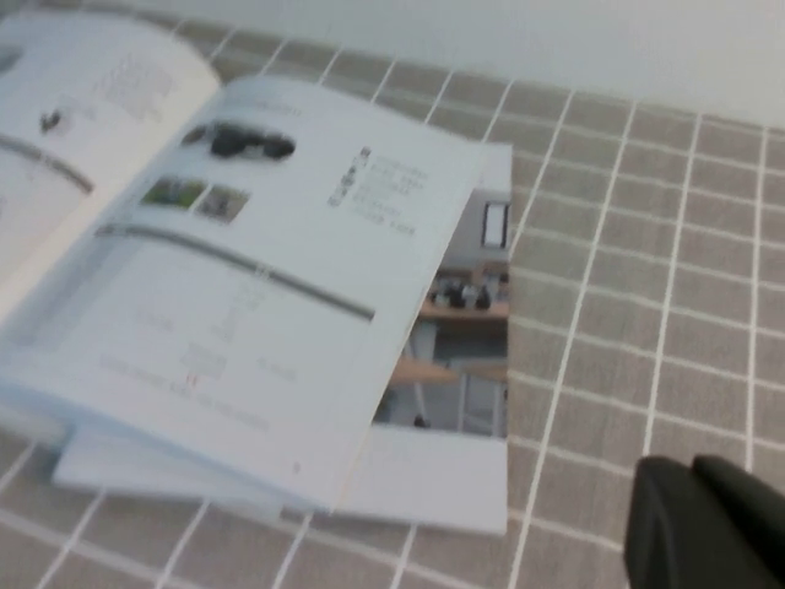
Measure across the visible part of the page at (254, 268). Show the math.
Physical span: about 18.6 cm
Opposite edges: (119, 210), (408, 334)
Span in pixels = sqrt((408 - 119)^2 + (334 - 210)^2) = 314 px
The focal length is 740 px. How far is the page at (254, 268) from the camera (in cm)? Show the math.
Distance = focal length * physical span / span in pixels = 740 * 18.6 / 314 = 43.8 cm
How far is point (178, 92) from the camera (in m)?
0.50
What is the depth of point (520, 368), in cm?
40.6
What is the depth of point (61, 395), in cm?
35.4
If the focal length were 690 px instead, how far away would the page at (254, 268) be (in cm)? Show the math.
Distance = focal length * physical span / span in pixels = 690 * 18.6 / 314 = 40.9 cm
